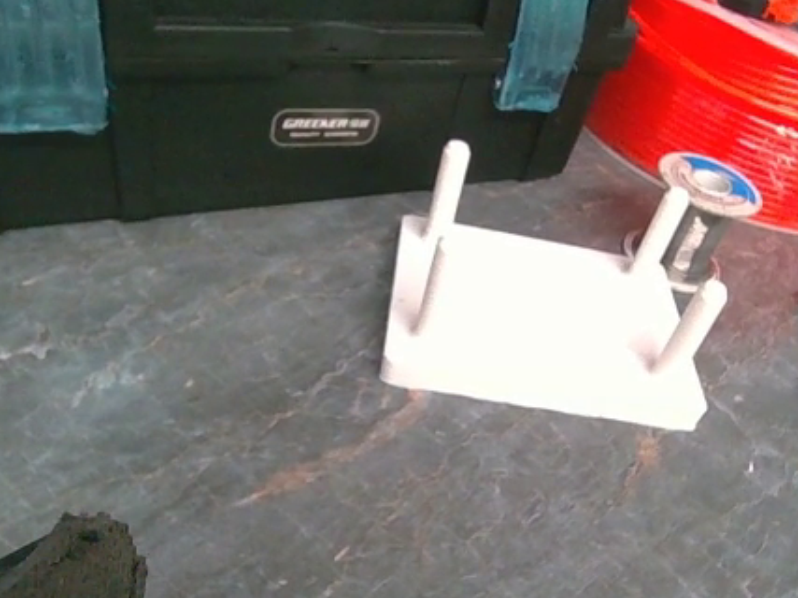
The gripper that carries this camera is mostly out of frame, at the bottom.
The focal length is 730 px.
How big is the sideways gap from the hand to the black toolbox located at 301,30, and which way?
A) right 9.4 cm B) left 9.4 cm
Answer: B)
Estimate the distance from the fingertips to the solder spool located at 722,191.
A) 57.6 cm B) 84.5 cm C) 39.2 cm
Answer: C)
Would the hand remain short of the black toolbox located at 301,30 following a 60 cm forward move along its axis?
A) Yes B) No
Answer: B)
